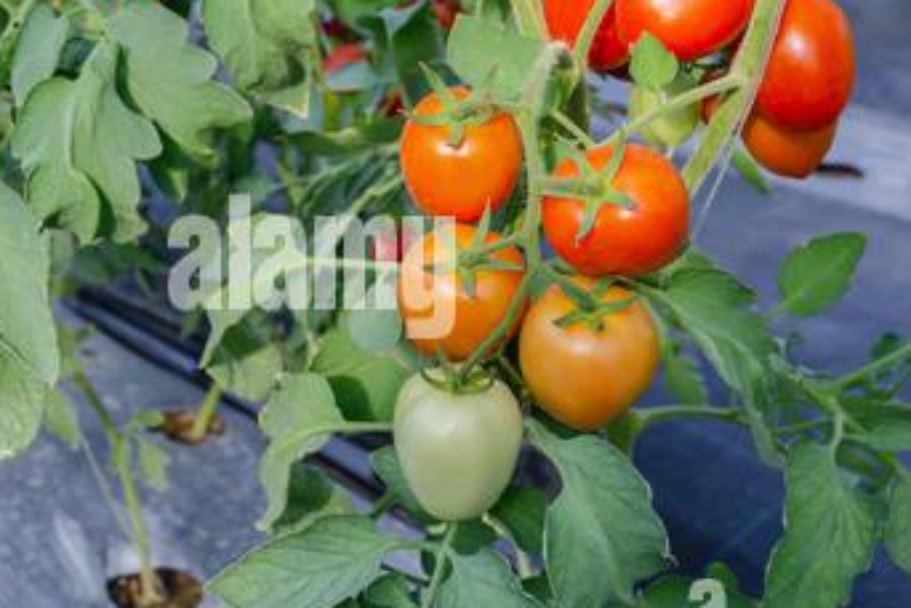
the unripe tomato at (587, 358), width
[cm] No need to be exact.
5 centimetres
What gripper opening do I need for the green stem at (126, 486), in cm? No need to be exact.
1 centimetre
I need to know which is nearer the camera, the ripe tomato cluster at (704, 28) or the green stem at (126, 486).
the ripe tomato cluster
Would the green tomato at (456, 444) make it through a 7 centimetres-wide passage?
yes
How far does the green tomato at (456, 444) lie from the point of view of this shot, in cm? No need to be exact.
66 centimetres
